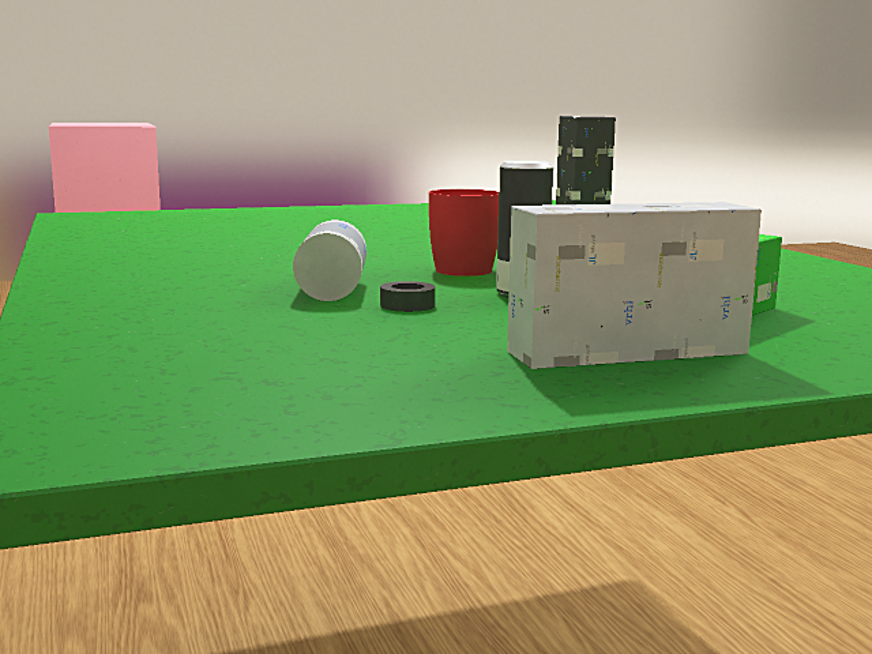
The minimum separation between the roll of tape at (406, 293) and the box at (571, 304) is 16.1 cm.
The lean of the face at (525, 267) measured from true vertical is 0°.
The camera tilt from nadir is 77°.
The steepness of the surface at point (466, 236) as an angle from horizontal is 85°.
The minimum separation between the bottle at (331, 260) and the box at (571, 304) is 22.6 cm.
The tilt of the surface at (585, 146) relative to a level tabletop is 90°.
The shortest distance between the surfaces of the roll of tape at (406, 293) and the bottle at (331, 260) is 2.4 cm.
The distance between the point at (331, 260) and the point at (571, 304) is 30.3 cm.
